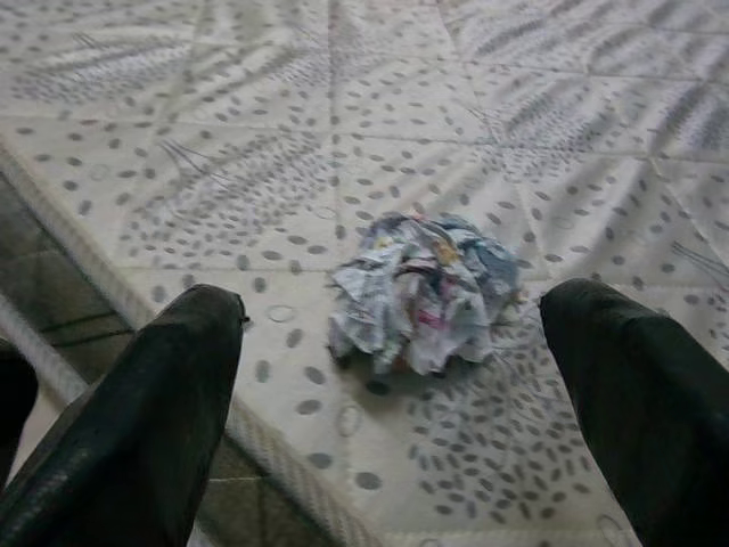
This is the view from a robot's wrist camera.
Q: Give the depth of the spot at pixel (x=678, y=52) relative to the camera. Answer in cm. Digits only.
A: 38.2
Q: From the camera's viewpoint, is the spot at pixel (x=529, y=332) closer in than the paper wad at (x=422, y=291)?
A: no
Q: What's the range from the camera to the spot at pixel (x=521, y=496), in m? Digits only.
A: 0.149
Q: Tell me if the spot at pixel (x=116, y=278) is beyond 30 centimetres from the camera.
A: no
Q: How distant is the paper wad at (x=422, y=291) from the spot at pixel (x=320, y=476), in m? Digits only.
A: 0.068
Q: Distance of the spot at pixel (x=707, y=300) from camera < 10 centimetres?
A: no
